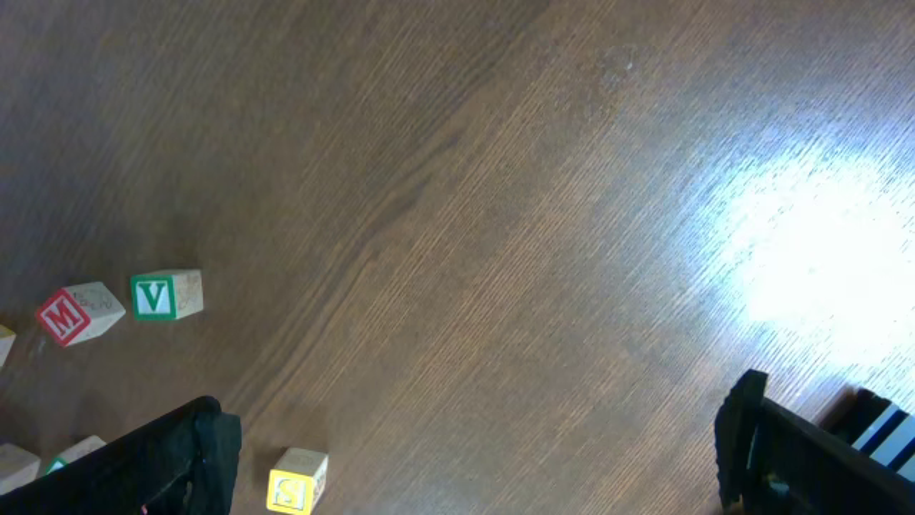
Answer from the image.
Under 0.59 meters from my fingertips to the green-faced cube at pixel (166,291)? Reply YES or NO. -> YES
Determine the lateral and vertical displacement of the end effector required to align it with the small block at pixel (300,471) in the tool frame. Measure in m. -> To center the small block at pixel (300,471) on the tool axis, the gripper moves 0.105 meters left and 0.193 meters down.
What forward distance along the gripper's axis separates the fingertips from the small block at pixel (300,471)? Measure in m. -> Around 0.153 meters forward.
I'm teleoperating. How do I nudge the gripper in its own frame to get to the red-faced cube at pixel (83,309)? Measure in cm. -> Shift 25.1 centimeters left, 9.0 centimeters down and 19.4 centimeters forward.
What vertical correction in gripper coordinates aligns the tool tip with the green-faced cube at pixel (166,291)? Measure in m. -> Move 0.076 meters down.
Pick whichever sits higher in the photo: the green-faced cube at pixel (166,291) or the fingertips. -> The green-faced cube at pixel (166,291) is higher in the photo.
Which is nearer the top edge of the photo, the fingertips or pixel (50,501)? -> The fingertips are closer to the top edge than pixel (50,501).
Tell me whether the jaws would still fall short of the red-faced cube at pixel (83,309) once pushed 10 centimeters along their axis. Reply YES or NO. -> YES
